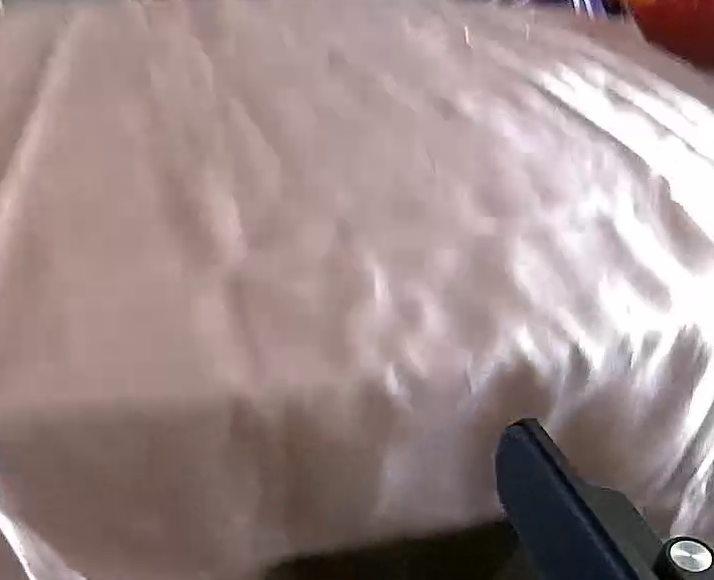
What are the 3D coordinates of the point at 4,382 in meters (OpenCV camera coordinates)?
(-0.119, 0.034, 0.186)

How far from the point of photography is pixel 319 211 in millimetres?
287

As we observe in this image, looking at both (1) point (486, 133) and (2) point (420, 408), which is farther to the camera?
(1) point (486, 133)

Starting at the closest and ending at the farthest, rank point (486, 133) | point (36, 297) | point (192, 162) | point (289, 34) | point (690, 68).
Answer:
point (36, 297)
point (192, 162)
point (486, 133)
point (289, 34)
point (690, 68)

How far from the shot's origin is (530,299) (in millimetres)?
257

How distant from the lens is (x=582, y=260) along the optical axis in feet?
0.93

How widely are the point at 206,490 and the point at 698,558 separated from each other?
0.642ft

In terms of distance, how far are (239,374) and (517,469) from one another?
12.1cm

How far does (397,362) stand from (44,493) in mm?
142

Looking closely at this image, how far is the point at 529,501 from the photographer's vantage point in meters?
0.10

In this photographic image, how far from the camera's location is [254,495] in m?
0.24

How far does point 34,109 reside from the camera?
339mm

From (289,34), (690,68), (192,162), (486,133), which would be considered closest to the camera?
(192,162)

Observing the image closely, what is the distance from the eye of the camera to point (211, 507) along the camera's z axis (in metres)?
0.24

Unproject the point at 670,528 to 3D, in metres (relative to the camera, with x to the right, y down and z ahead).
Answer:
(0.237, 0.174, 0.392)

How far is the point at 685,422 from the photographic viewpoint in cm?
30.9

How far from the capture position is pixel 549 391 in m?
0.25

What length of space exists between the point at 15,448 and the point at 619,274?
0.879 feet

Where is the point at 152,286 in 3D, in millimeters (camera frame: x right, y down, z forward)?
(-80, -1, 233)

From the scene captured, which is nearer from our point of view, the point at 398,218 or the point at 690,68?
the point at 398,218

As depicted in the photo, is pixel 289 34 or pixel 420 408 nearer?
pixel 420 408

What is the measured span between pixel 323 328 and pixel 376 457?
5.9cm

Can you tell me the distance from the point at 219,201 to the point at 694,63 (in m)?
0.59
